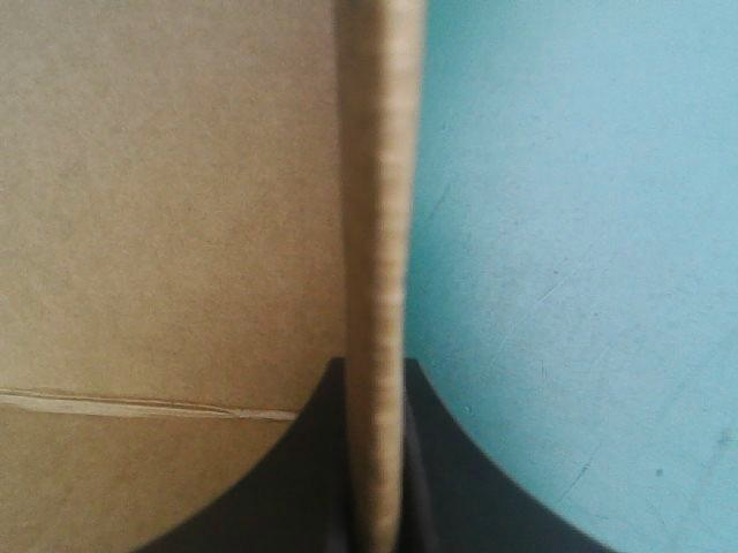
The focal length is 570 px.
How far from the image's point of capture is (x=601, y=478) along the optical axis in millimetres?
308

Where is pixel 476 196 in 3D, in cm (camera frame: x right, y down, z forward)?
(6.6, -3.2, 34.5)

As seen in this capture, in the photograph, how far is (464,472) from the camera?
7.8 cm

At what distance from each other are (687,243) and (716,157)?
5.3 cm

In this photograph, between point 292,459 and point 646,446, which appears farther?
point 646,446

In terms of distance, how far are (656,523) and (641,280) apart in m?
0.128

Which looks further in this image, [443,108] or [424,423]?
[443,108]

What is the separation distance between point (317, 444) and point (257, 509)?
18 mm

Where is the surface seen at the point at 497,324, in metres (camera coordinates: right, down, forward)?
(0.075, 0.043, 0.330)

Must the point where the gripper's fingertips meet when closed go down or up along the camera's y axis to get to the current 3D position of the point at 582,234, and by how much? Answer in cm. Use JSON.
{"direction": "up", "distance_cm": 4.1}

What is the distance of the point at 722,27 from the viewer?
340 millimetres

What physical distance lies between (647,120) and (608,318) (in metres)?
0.120

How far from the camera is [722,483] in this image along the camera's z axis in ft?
0.981

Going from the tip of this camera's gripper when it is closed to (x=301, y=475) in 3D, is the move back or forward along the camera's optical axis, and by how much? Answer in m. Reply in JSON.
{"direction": "back", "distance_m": 0.046}

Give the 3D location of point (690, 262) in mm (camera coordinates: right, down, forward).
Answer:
(180, 7, 320)

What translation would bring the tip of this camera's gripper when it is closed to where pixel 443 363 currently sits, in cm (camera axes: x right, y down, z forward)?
(4.2, 3.4, 20.8)

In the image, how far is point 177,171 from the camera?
0.156m

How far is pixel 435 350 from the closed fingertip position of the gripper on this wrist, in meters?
0.216

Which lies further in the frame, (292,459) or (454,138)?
(454,138)

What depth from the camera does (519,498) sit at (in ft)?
0.238

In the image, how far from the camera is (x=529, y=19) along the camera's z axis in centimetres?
35.9

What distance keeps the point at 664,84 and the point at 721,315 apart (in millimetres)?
137

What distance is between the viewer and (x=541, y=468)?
313 millimetres

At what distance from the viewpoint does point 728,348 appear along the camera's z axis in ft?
1.016

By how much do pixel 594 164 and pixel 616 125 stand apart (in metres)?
0.027
